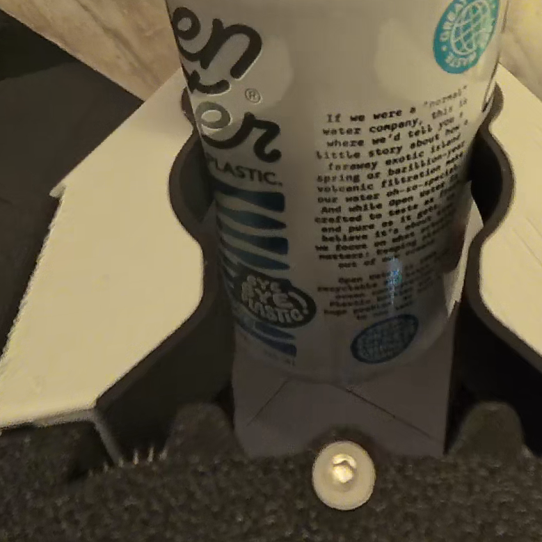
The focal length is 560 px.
(1) Compare the depth of the spot at pixel column 117, row 89 and the white drink can seen at column 332, row 69; which is closer to the camera?
Solution: white drink can seen at column 332, row 69
(2) the spot at pixel column 145, row 249 or the spot at pixel column 421, row 323 nearer to camera
Solution: spot at pixel column 145, row 249
(3) Farther one, the tilted white can seen at column 325, row 25 or the spot at pixel column 97, row 130?
Solution: spot at pixel column 97, row 130
